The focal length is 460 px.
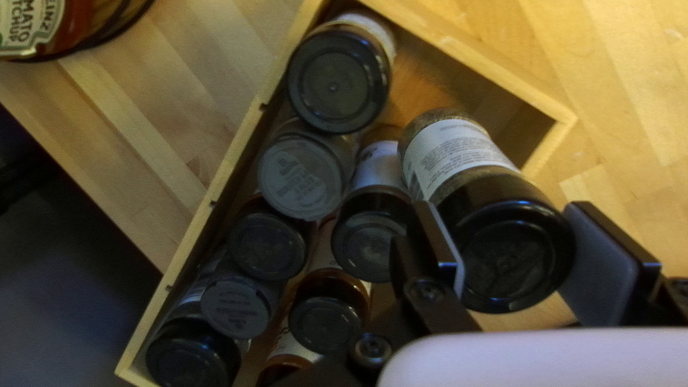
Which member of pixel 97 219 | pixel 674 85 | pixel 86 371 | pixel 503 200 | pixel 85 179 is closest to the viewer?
pixel 503 200

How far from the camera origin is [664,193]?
315 millimetres

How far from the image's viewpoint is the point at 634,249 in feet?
0.425

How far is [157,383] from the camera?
27.4 centimetres

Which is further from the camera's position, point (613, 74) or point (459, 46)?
point (613, 74)

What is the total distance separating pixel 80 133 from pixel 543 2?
1.122 feet

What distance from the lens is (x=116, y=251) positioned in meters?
0.556

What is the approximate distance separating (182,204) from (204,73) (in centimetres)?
11.5

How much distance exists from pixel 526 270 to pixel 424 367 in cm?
9.0

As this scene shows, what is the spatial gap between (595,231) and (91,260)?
21.24 inches

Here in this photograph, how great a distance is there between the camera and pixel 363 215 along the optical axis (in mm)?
220

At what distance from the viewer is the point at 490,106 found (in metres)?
0.296

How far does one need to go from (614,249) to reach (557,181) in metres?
0.204

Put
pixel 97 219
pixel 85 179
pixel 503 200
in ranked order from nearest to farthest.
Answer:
pixel 503 200, pixel 85 179, pixel 97 219

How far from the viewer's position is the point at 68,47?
0.281 metres

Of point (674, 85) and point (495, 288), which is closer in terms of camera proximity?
point (495, 288)

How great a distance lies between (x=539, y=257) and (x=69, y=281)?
508 millimetres

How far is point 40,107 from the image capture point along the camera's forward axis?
351mm

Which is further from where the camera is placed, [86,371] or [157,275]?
[157,275]

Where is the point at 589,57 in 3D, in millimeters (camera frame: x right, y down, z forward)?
(145, -80, 284)

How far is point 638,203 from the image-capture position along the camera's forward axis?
321 mm

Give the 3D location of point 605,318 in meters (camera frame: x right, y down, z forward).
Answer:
(0.073, 0.035, 0.133)

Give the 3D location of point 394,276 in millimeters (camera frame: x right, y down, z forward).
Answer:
(15, 25, 141)
